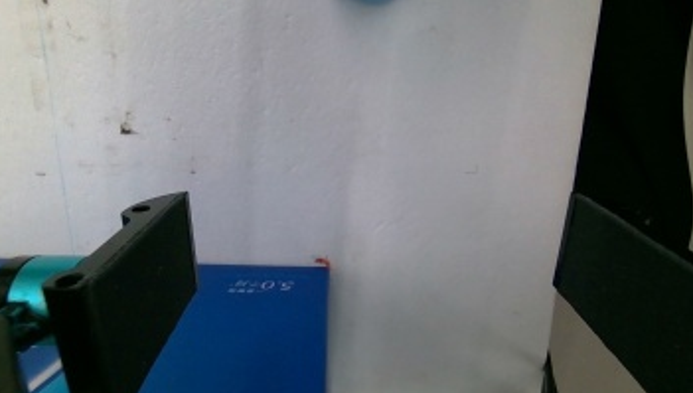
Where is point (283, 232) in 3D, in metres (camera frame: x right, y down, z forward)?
(-0.037, 0.021, 0.250)

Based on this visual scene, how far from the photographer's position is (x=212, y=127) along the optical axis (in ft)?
0.773

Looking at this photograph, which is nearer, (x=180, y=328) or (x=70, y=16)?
(x=180, y=328)

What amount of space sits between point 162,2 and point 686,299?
9.58 inches

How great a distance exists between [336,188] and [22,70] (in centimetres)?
18.1

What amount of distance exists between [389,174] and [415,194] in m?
0.019

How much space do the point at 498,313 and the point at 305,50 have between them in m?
0.193

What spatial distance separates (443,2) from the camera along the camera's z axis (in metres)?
0.226

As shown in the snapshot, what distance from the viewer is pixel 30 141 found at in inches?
9.23

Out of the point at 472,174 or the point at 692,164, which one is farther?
the point at 692,164

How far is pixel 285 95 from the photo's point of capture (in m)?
0.233

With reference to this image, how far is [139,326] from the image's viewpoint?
0.246 feet

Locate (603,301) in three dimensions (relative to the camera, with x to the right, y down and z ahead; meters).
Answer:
(0.053, 0.022, 0.088)

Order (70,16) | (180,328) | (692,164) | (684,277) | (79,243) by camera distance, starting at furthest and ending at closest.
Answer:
1. (692,164)
2. (79,243)
3. (70,16)
4. (180,328)
5. (684,277)

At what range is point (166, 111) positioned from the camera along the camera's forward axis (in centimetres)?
23.3

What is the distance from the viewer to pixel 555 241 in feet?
0.842

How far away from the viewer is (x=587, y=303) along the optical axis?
9.3cm

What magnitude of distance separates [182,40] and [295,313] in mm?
153

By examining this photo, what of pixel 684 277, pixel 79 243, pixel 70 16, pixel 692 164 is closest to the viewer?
pixel 684 277

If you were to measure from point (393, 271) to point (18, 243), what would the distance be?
223 mm

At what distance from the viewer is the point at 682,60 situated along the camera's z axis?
1.049 ft

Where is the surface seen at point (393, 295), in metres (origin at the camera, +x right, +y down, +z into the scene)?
(0.029, 0.060, 0.261)

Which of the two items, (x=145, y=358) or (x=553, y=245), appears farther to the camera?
(x=553, y=245)
